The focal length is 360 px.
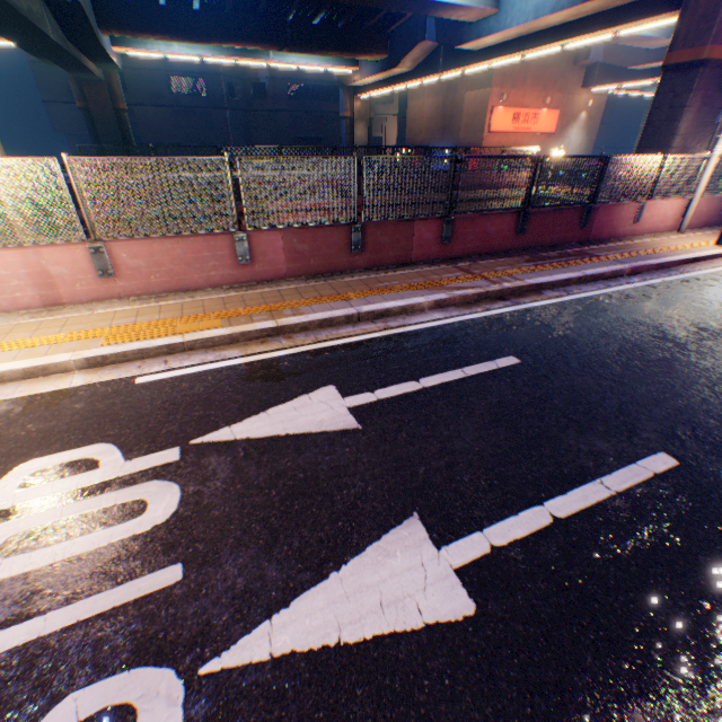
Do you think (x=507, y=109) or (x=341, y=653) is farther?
(x=507, y=109)

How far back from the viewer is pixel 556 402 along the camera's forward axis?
4.40 m

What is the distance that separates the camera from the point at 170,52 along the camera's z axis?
25.1 meters

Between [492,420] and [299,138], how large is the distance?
175ft

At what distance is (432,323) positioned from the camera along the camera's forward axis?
20.8 ft

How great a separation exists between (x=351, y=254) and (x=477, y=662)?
712 centimetres

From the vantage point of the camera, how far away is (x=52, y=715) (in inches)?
77.3

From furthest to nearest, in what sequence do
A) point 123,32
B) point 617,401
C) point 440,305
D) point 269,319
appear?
point 123,32 > point 440,305 > point 269,319 > point 617,401

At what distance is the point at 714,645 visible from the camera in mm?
2258

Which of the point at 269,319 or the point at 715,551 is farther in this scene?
the point at 269,319

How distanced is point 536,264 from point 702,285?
11.6ft

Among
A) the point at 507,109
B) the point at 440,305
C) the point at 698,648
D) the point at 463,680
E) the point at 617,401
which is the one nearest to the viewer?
the point at 463,680

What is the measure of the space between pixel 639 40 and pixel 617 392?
28491mm

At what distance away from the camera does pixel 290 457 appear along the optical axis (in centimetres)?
360

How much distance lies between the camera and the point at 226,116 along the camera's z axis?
40.4m

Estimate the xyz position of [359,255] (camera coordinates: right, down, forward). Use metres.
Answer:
(-0.04, -2.33, 7.98)

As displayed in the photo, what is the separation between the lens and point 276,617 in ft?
7.80

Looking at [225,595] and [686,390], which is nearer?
[225,595]

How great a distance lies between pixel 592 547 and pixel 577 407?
6.26 ft

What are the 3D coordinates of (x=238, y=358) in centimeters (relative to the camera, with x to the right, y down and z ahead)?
(-178, -4, 525)

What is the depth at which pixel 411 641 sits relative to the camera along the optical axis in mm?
2270

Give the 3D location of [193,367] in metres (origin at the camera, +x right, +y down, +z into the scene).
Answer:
(-2.34, 0.09, 5.04)

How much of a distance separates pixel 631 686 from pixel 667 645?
1.33 feet
